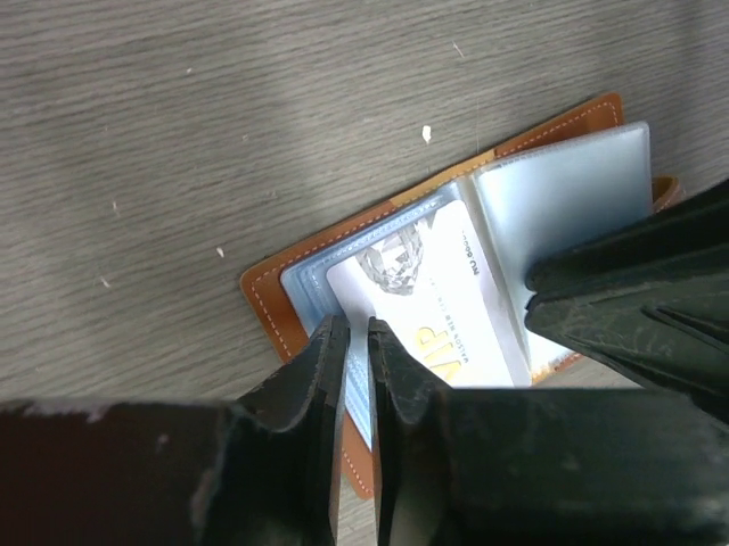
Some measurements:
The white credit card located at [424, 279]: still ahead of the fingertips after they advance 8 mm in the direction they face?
yes
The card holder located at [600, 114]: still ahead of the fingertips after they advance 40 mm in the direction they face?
yes
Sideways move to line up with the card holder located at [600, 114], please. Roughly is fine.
right: 10 cm
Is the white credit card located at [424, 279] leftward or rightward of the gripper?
right
